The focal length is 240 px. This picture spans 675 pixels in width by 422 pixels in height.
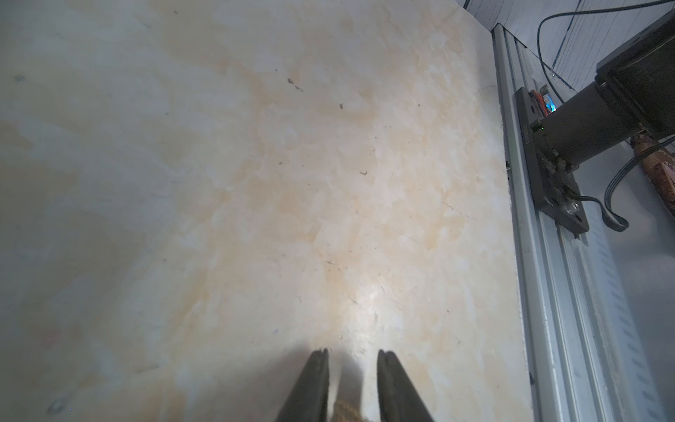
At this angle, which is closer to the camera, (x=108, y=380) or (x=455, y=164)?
(x=108, y=380)

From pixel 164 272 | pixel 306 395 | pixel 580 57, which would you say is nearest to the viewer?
pixel 306 395

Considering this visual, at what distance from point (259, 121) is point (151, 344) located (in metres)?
0.104

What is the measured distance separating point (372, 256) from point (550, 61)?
634mm

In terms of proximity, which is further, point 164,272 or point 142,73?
point 142,73

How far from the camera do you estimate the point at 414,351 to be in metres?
0.115

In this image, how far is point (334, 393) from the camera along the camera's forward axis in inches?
3.66

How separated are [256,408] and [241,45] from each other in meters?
0.177

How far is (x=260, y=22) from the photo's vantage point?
6.63 inches

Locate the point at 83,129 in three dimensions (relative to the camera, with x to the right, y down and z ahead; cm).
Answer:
(-9.8, -2.9, 9.7)

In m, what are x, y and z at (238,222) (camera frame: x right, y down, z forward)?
(-0.043, 0.005, 0.106)

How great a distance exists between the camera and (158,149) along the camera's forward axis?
0.105 meters

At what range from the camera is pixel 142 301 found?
8.2 centimetres

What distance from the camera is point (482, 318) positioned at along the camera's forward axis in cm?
14.3

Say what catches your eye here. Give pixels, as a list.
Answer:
- jewelry chain [345,412]

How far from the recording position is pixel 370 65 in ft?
0.680

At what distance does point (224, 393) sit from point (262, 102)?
0.431 feet

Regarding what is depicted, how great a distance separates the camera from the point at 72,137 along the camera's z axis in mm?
95
